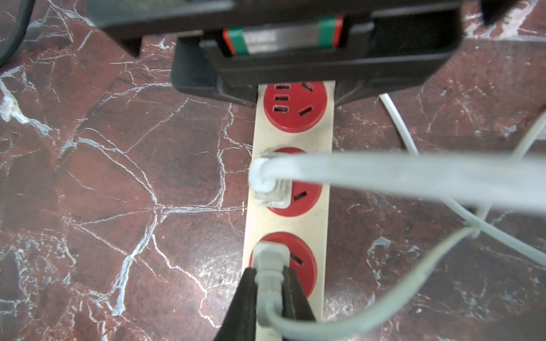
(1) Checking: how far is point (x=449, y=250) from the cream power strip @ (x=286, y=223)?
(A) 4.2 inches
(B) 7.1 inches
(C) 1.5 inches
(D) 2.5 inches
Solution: A
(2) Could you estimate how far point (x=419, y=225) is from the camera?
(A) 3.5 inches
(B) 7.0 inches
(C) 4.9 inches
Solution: C
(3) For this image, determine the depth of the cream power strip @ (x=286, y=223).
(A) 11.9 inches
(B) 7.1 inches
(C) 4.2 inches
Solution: C
